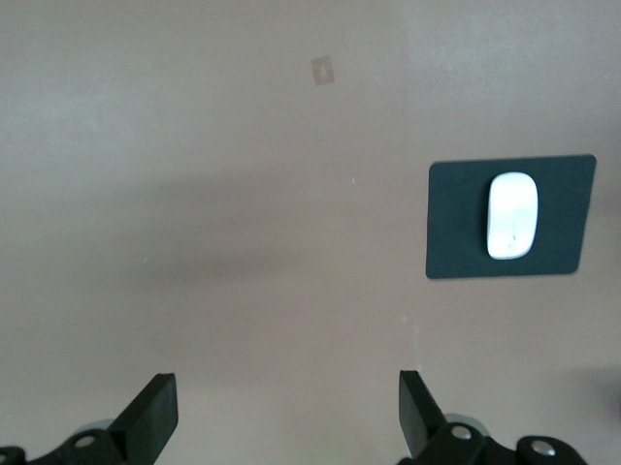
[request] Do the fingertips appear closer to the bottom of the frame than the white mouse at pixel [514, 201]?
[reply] Yes.
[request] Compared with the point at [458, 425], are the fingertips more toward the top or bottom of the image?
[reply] The fingertips are nearer the top of the image than the point at [458, 425].
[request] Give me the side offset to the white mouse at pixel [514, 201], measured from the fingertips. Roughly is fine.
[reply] About 26 cm right, I think.
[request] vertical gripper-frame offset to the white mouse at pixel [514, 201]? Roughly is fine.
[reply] Moving 8 cm up aligns it.
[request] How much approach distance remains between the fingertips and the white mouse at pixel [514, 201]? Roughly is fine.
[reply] 31 cm ahead.
